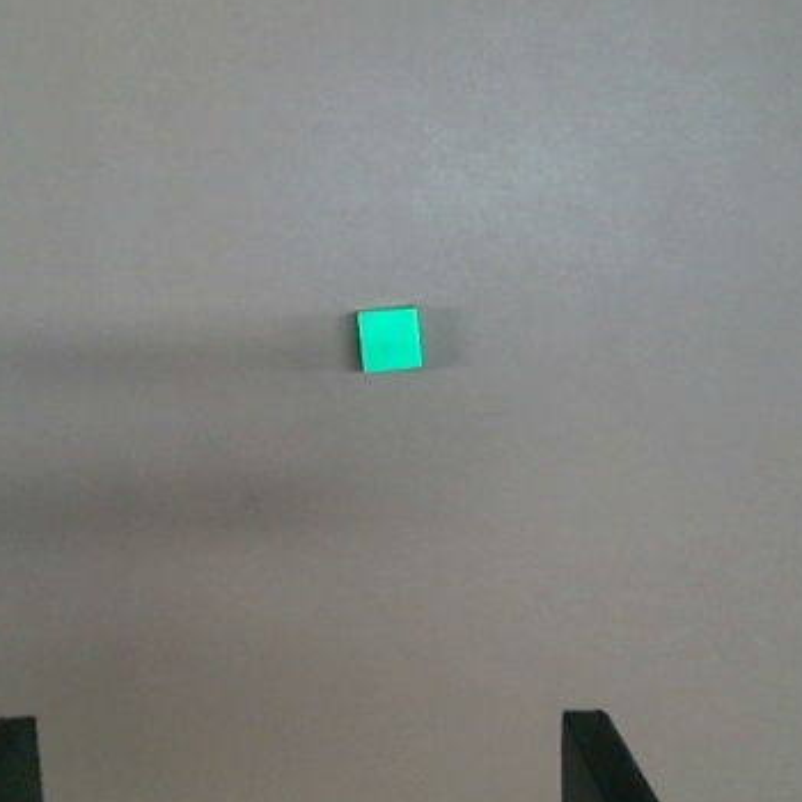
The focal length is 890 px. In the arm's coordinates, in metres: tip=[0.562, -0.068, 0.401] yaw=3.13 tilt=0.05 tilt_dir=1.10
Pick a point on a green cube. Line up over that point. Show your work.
Green cube: pixel (390, 340)
Spot straight below the gripper: (353, 395)
Gap right in the picture ≈ 0.024 m
Gap up in the picture ≈ 0.038 m
Picture right, in the arm's axes = (cos(yaw), sin(yaw)) = (cos(3.13), sin(3.13)) = (-1.000, 0.012)
Picture up, in the arm's axes = (-sin(yaw), cos(yaw)) = (-0.012, -1.000)
Move = gap right * picture right + gap up * picture up = 0.024 * (-1.000, 0.012) + 0.038 * (-0.012, -1.000) = (-0.024, -0.038) m
New position = tip + move = (0.562, -0.068) + (-0.024, -0.038) = (0.538, -0.106) m
Distance to move = sqrt((-0.024)^2 + (-0.038)^2) = 0.045 m
Lined up already (within 0.02 m)? 0.045 >= 0.02, so no
